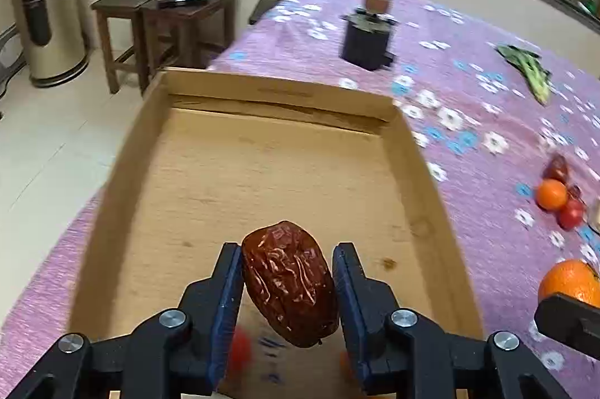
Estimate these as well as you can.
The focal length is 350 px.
From the camera's view, which side of the orange located at (571, 277) should I push, left or right, to slide it away from the dried red date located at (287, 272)?
Answer:
left
In a Ken Burns effect going from the dried red date to the orange located at (571, 277), does the view drift right or left?
Answer:
right
